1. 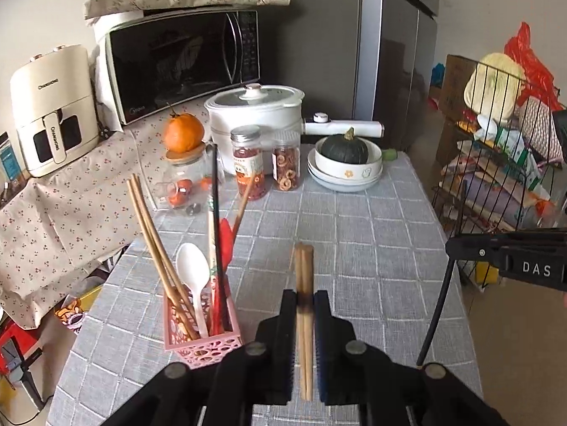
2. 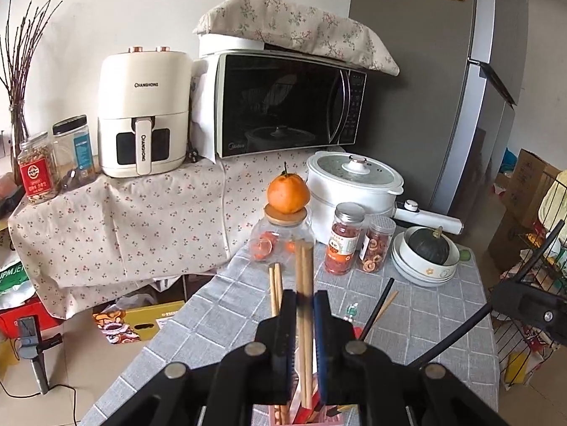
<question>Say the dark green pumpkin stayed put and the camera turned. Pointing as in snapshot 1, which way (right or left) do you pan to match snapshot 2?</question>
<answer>left</answer>
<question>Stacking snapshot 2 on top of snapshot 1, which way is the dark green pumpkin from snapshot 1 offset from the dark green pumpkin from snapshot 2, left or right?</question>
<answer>left</answer>
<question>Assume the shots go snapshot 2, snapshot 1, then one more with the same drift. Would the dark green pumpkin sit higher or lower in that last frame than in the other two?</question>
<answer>higher</answer>
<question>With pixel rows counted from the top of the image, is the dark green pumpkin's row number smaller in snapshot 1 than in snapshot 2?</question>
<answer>yes</answer>
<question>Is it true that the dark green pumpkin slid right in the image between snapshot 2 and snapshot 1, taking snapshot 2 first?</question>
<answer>no</answer>
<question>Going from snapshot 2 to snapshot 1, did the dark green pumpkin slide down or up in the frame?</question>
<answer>up</answer>
